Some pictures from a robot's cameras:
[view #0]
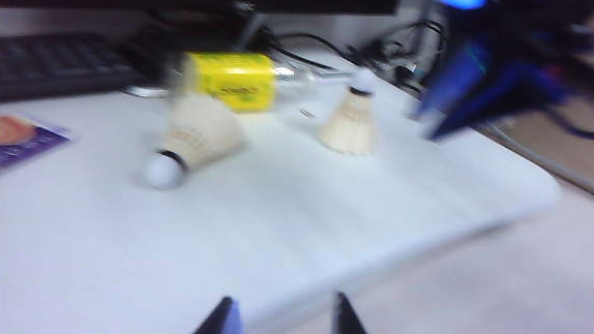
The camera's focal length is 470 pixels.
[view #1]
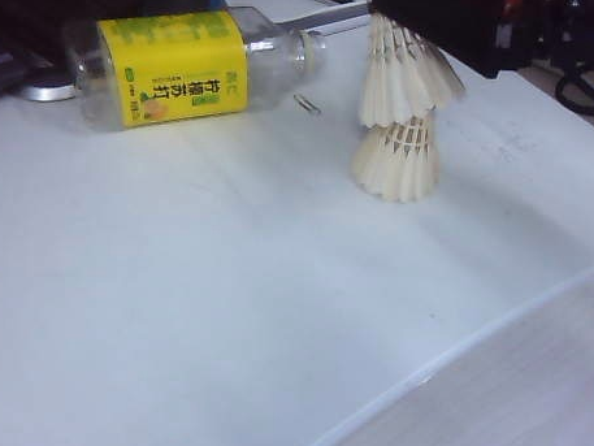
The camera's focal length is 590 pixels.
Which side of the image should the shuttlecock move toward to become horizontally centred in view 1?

left

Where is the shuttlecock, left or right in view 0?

left

